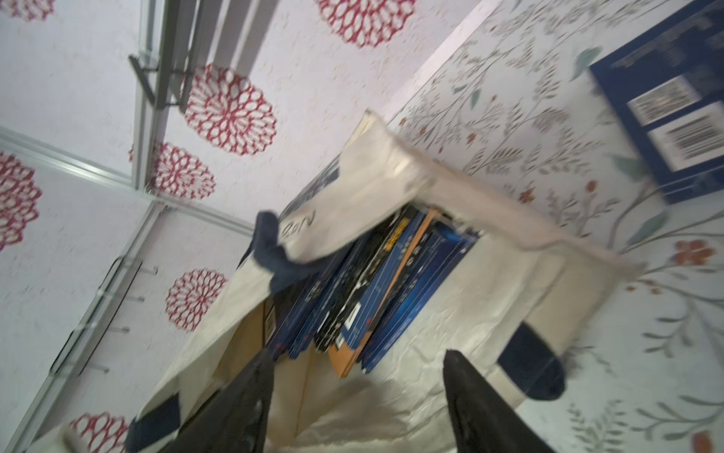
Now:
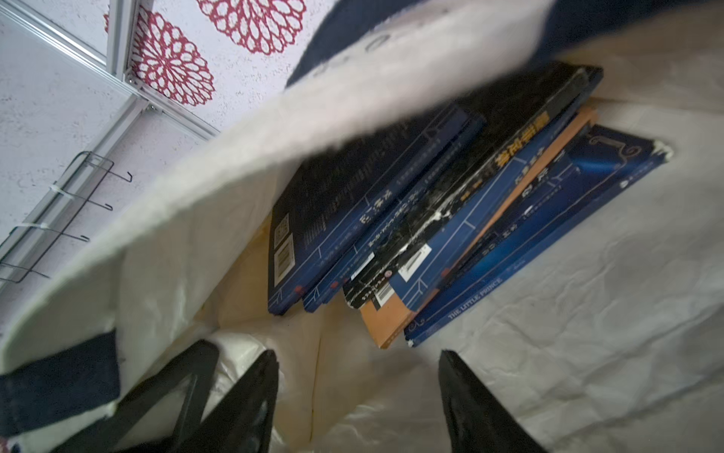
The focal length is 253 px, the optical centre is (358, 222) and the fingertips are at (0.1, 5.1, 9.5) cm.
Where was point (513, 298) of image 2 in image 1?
[417, 331]
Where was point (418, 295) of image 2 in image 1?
[354, 338]
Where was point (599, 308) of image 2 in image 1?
[452, 334]
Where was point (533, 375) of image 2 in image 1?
[424, 382]
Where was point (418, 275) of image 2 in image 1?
[354, 324]
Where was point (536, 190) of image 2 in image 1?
[421, 257]
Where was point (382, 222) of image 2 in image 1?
[327, 292]
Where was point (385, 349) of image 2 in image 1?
[345, 378]
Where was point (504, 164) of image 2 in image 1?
[391, 249]
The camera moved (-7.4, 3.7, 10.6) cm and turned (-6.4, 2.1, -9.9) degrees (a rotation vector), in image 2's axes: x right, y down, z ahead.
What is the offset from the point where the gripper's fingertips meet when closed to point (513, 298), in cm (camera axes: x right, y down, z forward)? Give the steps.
Same point in image 1: (417, 331)
Lens distortion: small
Corrected for the turn = (417, 331) rotated by (6.4, -2.1, 9.9) degrees = (389, 306)
Disparity in x = 389 − 513 = -124 px
Pixels from centre = 389 − 358 = 31 px
Depth = (focal length × move right − pixels from centre × move ahead) / disparity = (253 × (-7.4) − 31 × 10.6) / (-124) = (-1872.2 − 328.6) / (-124) = -2200.8 / (-124) = 17.7 cm
Right of the camera ≈ 10.8 cm
Down from the camera ≈ 5.0 cm
Offset = (right, down, depth) − fingertips = (10.8, 5.0, 17.7) − (0.1, 5.1, 9.5) = (10.7, -0.1, 8.2) cm
Between the fingers? no
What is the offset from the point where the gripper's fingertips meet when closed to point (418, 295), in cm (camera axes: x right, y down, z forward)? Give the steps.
Same point in image 1: (354, 338)
Lens distortion: small
Corrected for the turn = (354, 338) rotated by (6.4, -2.1, 9.9) degrees = (328, 303)
Disparity in x = 328 − 418 = -90 px
Pixels from centre = 328 − 358 = -30 px
Depth = (focal length × move right − pixels from centre × move ahead) / disparity = (253 × (-7.4) − (-30) × 10.6) / (-90) = (-1872.2 − (-318)) / (-90) = -1554.2 / (-90) = 17.3 cm
Right of the camera ≈ 4.0 cm
Down from the camera ≈ 4.6 cm
Offset = (right, down, depth) − fingertips = (4.0, 4.6, 17.3) − (0.1, 5.1, 9.5) = (3.9, -0.5, 7.8) cm
Between the fingers? no
